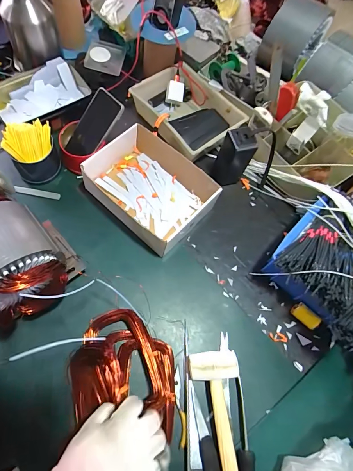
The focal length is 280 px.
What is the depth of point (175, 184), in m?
0.576
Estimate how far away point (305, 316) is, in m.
0.528
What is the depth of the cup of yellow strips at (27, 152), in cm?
62.0
